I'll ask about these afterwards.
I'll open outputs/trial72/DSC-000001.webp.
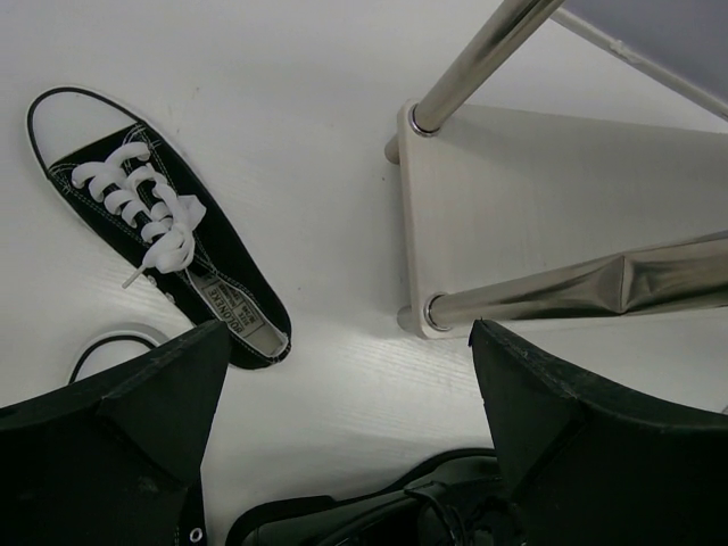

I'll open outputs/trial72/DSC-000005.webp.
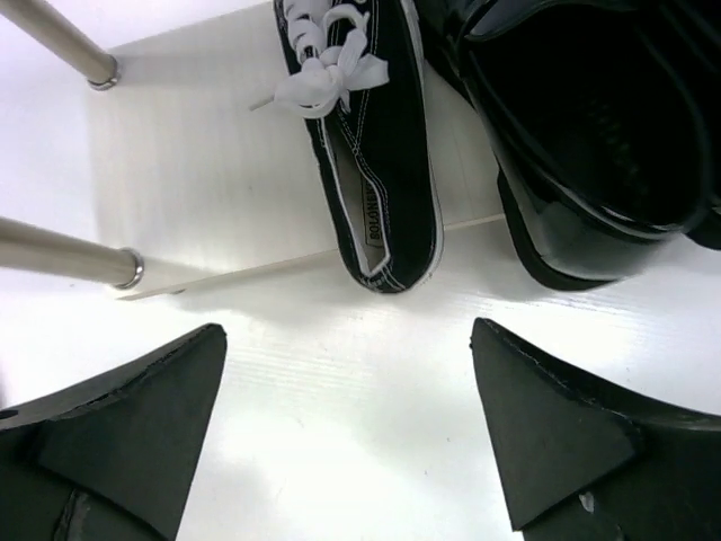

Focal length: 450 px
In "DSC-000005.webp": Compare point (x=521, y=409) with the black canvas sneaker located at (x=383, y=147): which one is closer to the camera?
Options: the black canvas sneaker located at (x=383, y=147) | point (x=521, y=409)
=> point (x=521, y=409)
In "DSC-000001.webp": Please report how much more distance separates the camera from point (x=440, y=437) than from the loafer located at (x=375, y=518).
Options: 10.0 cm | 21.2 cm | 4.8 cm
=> 10.0 cm
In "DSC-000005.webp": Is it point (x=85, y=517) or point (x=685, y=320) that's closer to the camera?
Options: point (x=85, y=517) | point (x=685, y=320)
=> point (x=85, y=517)
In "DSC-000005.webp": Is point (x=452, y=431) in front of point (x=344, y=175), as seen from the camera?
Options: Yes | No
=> No
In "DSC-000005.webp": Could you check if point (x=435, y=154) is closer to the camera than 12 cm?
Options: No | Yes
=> No
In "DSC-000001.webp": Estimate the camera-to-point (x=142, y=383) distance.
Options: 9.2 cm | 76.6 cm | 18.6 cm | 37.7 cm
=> 9.2 cm
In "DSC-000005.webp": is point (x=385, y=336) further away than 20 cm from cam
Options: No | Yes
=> Yes
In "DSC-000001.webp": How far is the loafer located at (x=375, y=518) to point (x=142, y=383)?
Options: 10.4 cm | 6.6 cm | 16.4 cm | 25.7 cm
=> 25.7 cm
